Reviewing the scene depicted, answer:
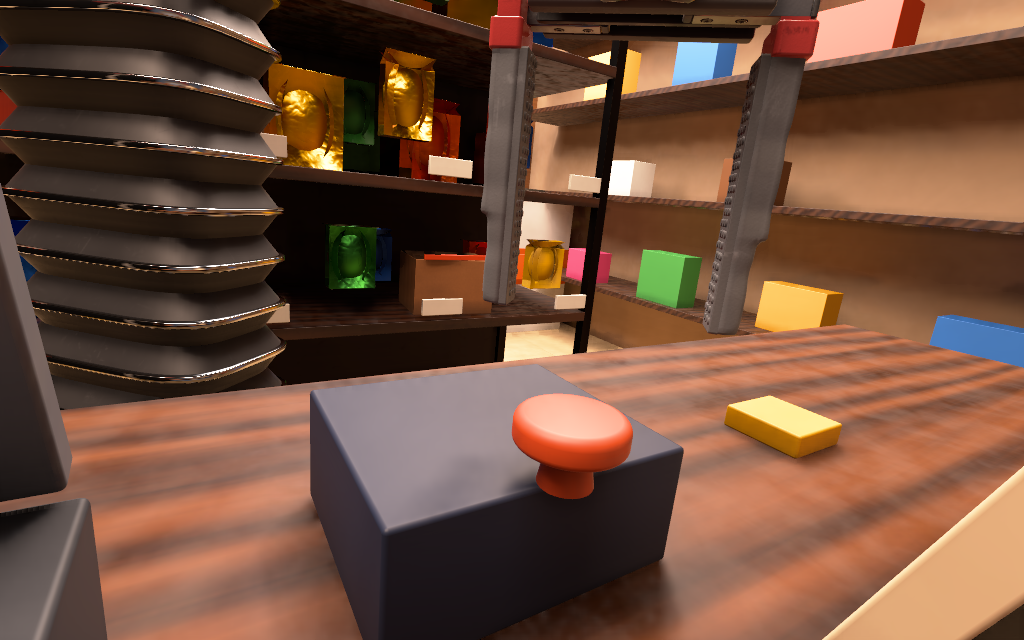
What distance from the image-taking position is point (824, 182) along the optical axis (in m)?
2.339

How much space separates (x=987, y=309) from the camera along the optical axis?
1.876 metres

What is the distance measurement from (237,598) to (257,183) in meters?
0.652

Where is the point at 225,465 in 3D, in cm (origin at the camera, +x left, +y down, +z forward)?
(16.3, 8.3, 28.3)

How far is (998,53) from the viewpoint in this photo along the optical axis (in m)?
1.588

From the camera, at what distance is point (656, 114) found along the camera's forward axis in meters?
3.127

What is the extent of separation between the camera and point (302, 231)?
5.396 feet

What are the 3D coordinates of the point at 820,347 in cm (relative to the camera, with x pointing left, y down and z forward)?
(-43.0, 3.8, 69.3)

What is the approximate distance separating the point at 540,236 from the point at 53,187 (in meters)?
3.089

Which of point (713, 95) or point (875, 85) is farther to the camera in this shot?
point (713, 95)

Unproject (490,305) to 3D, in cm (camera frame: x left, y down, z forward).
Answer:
(6.5, -4.4, 149.9)

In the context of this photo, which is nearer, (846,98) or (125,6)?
(125,6)

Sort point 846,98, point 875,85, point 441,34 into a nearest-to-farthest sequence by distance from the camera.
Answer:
point 441,34
point 875,85
point 846,98

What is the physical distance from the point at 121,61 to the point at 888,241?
259.0cm

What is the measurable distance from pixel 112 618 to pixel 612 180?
307.2 centimetres

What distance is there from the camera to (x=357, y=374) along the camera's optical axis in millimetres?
1870

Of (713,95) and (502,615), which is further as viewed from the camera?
(713,95)

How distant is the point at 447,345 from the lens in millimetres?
2042

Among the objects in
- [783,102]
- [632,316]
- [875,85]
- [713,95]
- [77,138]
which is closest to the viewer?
[783,102]

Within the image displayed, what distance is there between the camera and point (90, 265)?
627 mm

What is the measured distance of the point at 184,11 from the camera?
0.557 m

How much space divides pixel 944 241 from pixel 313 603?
2562 mm

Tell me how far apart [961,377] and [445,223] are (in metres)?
1.586
